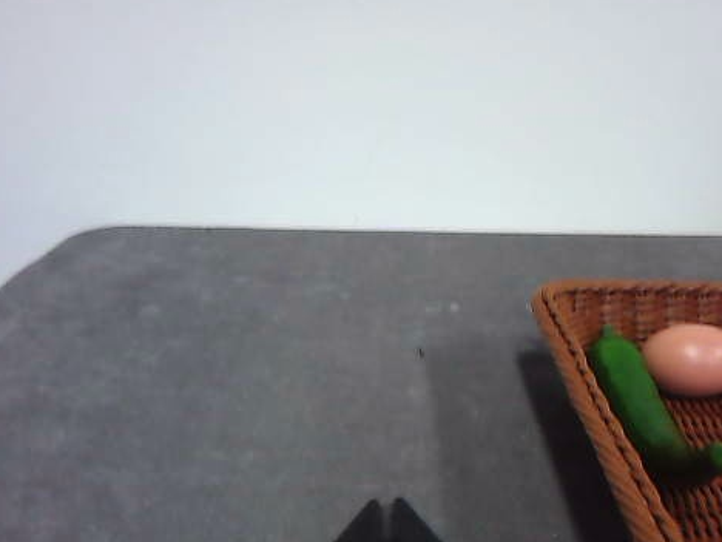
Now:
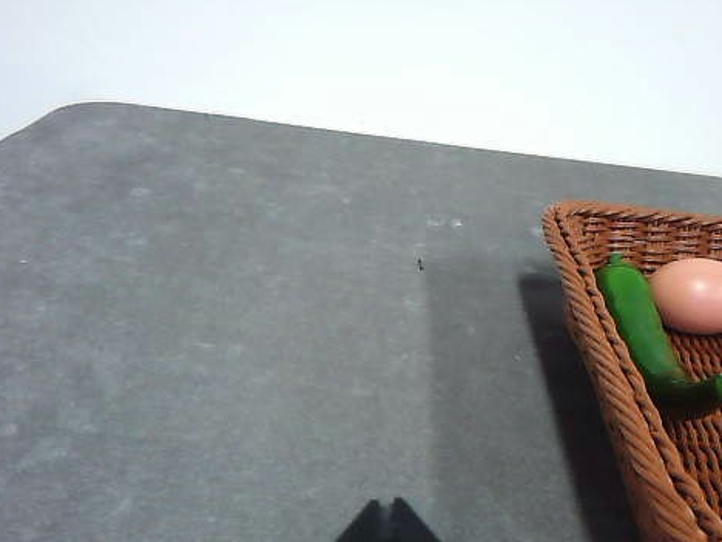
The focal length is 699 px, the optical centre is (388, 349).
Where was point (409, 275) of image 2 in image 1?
[411, 364]
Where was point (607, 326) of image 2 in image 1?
[600, 405]
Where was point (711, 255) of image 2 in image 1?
[701, 319]
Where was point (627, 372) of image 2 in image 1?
[623, 450]
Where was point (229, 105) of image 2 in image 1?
[229, 217]
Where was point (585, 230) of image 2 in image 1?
[574, 307]
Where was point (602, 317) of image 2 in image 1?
[595, 395]
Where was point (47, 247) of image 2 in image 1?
[64, 373]
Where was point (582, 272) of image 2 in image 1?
[572, 351]
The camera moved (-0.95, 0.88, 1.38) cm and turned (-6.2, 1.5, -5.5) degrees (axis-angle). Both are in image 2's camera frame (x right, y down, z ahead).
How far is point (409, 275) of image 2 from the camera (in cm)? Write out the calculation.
In image 1: (411, 364)
Lens distortion: small
With the camera's turn undone = (411, 364) rotated by (6.2, -1.5, 5.5) degrees = (395, 290)
Parallax in y = 290 − 275 = 15 px
Pixels from centre = 290 − 349 = -59 px
Depth = (focal length × move down − pixels from centre × move ahead) / parallax = (699 × 0.88 − (-59) × 1.38) / 15 = (615.12 − (-81.42)) / 15 = 696.54 / 15 = 46.4 cm
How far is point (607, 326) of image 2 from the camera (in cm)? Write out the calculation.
In image 1: (600, 405)
Lens distortion: small
With the camera's turn undone = (600, 405) rotated by (6.2, -1.5, 5.5) degrees = (577, 348)
Parallax in x = 577 − 607 = -30 px
Pixels from centre = 577 − 388 = 189 px
Depth = (focal length × move right − pixels from centre × move ahead) / parallax = (699 × (-0.95) − 189 × 1.38) / (-30) = (-664.05 − 260.82) / (-30) = -924.87 / (-30) = 30.8 cm
